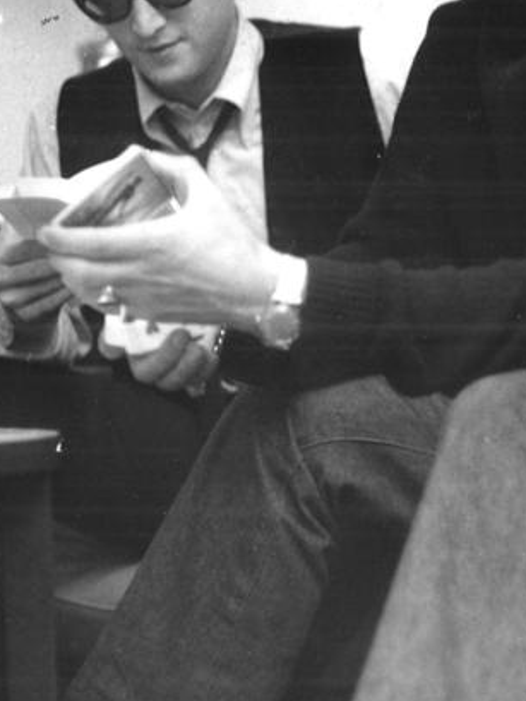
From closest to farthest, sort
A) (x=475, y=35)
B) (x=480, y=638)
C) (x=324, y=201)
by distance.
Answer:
(x=480, y=638)
(x=475, y=35)
(x=324, y=201)

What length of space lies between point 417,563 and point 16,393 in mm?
784

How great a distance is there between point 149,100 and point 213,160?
0.34 ft

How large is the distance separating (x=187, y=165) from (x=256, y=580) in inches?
11.5

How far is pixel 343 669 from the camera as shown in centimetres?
145

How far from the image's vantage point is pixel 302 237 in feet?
5.76

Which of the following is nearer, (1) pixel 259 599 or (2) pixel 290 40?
(1) pixel 259 599

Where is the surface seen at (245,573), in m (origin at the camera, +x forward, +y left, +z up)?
(1.20, 0.01, -0.15)

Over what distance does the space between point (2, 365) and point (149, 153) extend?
0.63m

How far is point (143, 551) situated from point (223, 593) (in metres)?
0.52

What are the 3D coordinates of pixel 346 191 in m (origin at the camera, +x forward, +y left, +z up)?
(1.75, -0.08, 0.16)

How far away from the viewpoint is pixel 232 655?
3.92ft

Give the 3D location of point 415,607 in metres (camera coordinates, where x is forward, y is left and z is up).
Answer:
(0.96, -0.08, -0.14)

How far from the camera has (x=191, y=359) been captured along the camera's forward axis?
1584mm

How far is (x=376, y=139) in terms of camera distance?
1.76 meters

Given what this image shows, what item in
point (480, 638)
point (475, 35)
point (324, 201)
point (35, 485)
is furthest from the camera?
point (324, 201)

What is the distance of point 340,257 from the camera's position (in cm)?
141

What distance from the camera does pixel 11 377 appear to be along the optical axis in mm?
1689

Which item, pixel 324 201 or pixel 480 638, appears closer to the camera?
pixel 480 638

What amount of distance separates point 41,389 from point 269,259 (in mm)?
635

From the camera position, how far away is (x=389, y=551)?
4.02ft

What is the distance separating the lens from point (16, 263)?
157cm

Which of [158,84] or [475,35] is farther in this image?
[158,84]
